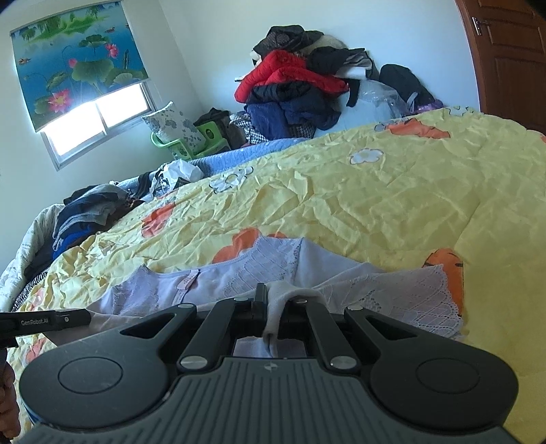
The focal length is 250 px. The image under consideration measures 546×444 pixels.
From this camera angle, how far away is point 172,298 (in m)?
0.267

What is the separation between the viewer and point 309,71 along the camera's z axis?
1.219 meters

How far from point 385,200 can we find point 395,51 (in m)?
1.724

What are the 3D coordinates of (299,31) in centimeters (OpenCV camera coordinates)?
(17.8, -117.7, 118.0)

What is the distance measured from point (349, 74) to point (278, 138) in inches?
23.96

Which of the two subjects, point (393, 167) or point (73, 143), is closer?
point (393, 167)

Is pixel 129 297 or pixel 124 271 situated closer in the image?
pixel 129 297

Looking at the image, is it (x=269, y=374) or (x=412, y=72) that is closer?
(x=269, y=374)

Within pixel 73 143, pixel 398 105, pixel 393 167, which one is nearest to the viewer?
pixel 393 167

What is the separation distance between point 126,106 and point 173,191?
75.28 inches

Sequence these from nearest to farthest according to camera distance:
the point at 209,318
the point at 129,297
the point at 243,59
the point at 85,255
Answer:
1. the point at 209,318
2. the point at 129,297
3. the point at 85,255
4. the point at 243,59

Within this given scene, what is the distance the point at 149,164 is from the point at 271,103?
4.441ft

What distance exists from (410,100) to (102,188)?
5.340 feet

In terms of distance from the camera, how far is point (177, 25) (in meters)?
1.969

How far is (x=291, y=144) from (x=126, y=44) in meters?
2.409

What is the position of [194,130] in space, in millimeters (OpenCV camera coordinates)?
(-657, -857, 2050)

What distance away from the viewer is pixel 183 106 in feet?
7.668

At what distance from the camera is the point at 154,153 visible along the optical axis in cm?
210.1

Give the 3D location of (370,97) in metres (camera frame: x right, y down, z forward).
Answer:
(0.581, -0.757, 1.246)

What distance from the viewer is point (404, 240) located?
0.718 feet

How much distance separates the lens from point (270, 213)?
356 mm

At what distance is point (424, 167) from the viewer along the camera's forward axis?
31.0cm

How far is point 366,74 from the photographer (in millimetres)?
1242
